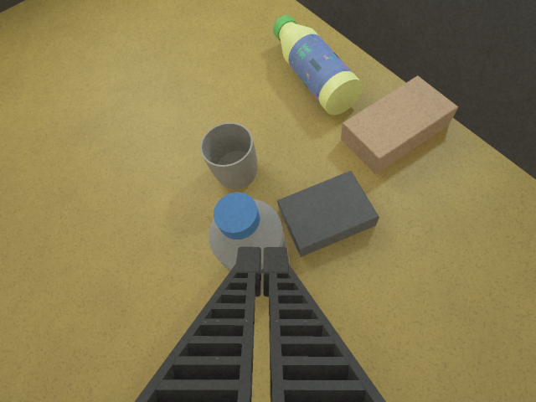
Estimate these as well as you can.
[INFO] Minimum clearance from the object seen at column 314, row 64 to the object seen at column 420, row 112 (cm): 2.6 cm
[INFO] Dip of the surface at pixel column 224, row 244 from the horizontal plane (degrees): 57°
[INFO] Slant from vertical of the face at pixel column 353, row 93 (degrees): 0°
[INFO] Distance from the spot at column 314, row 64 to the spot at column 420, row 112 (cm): 12.5 cm
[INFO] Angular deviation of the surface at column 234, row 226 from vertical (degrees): 90°
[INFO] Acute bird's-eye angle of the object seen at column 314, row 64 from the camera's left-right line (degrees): 63°
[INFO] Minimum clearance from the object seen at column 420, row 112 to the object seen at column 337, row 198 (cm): 2.6 cm
